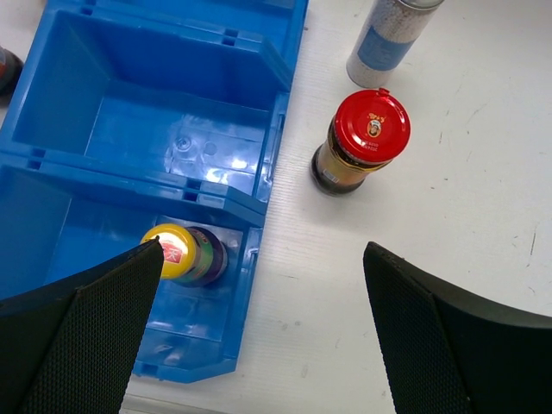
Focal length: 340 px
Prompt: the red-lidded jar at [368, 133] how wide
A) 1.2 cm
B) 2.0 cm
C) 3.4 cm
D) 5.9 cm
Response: D) 5.9 cm

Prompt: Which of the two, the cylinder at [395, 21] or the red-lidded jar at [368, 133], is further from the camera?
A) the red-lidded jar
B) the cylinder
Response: B) the cylinder

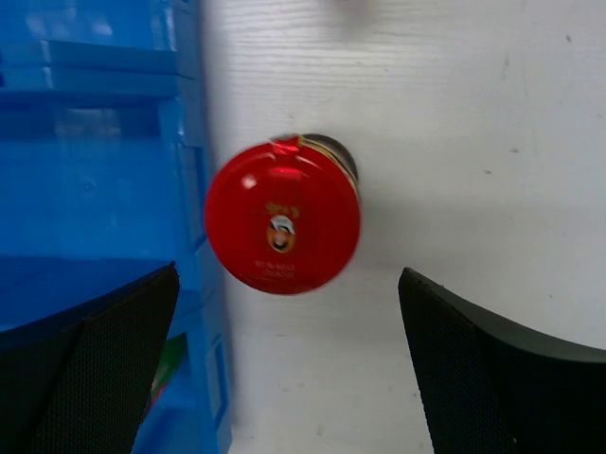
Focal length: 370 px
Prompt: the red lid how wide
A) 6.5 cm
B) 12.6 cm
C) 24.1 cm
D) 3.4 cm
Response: A) 6.5 cm

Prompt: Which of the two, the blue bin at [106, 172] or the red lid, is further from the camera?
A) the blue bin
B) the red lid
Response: A) the blue bin

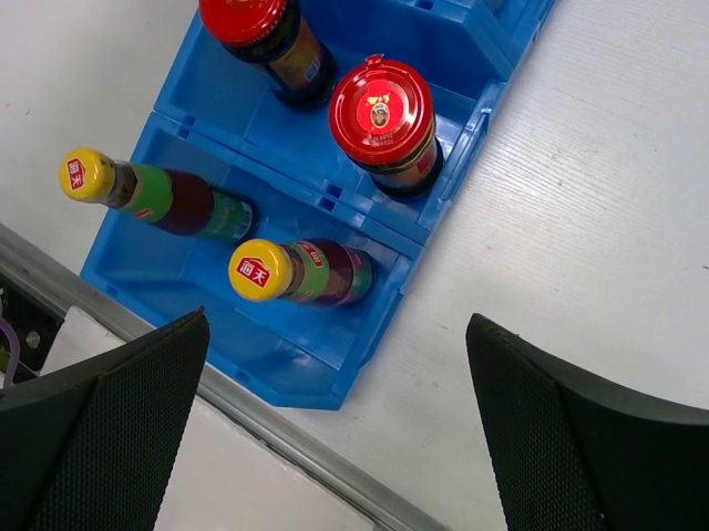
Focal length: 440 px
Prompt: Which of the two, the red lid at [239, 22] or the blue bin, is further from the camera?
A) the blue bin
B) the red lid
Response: A) the blue bin

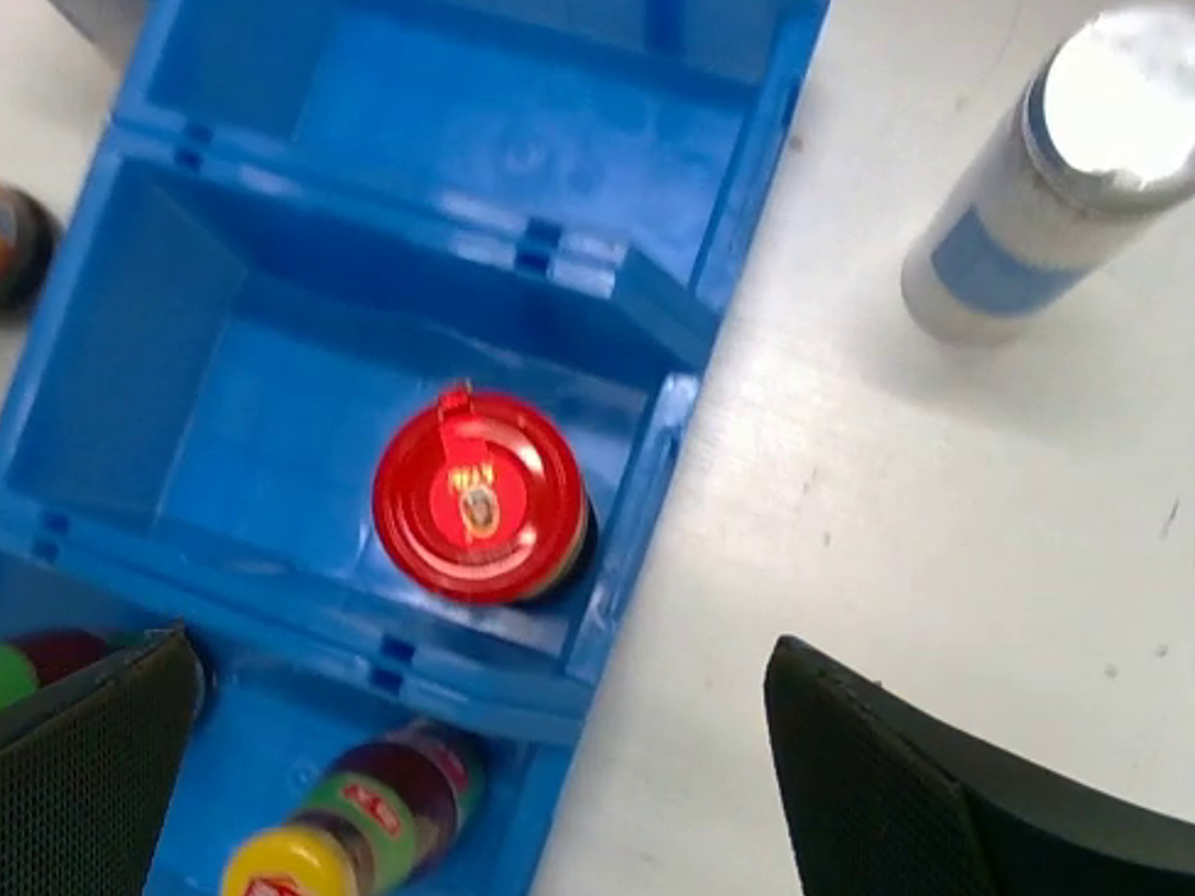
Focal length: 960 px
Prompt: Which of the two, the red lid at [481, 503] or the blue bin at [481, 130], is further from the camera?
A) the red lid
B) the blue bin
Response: B) the blue bin

